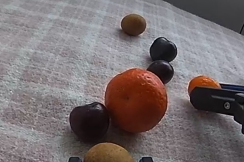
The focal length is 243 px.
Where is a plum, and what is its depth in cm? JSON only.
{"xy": [89, 119], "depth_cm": 14.1}
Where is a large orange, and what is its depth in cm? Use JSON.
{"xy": [135, 100], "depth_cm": 14.3}
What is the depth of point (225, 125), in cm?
19.2
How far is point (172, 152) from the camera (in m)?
0.16
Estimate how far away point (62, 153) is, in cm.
13.6
